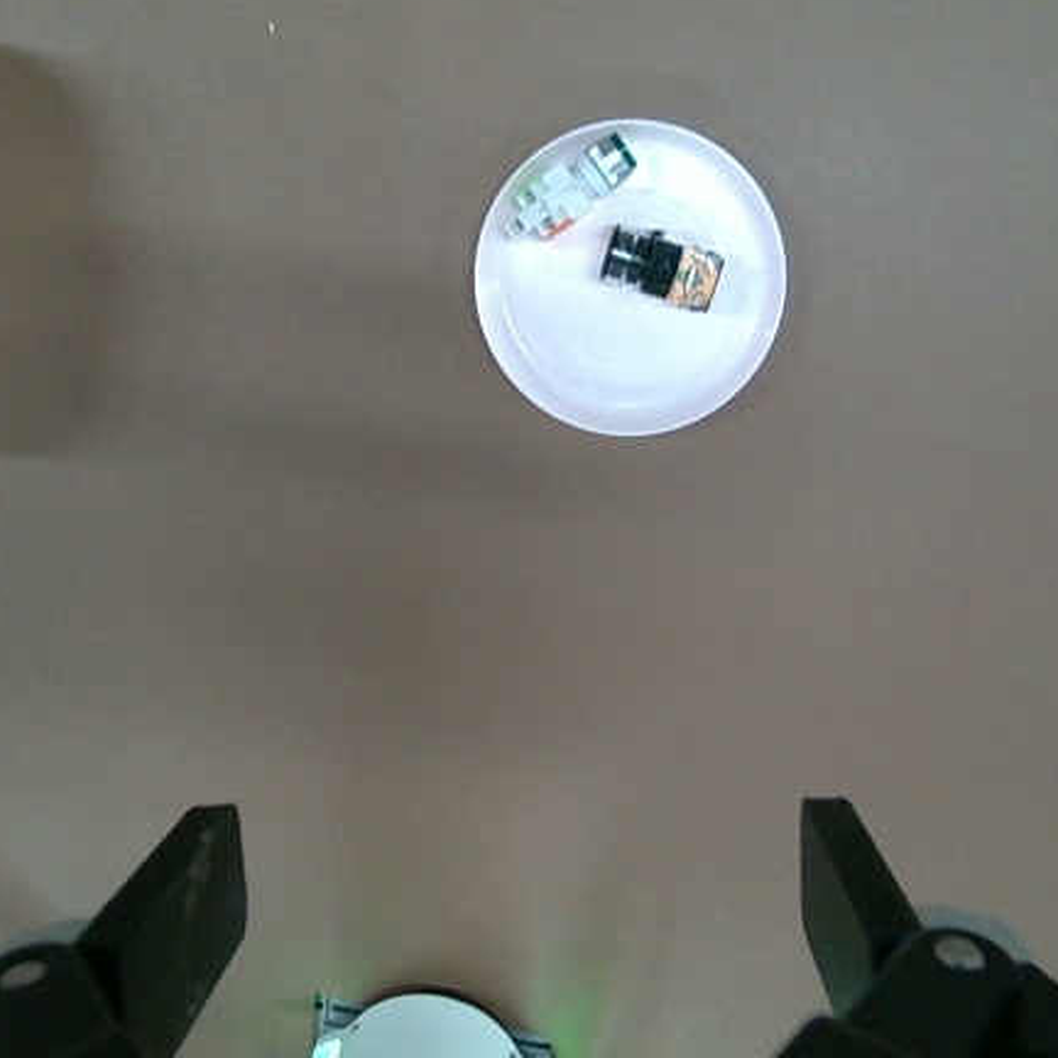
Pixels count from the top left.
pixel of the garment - Not in this picture
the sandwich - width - No sandwich visible
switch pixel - (664, 265)
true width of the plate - 19 cm
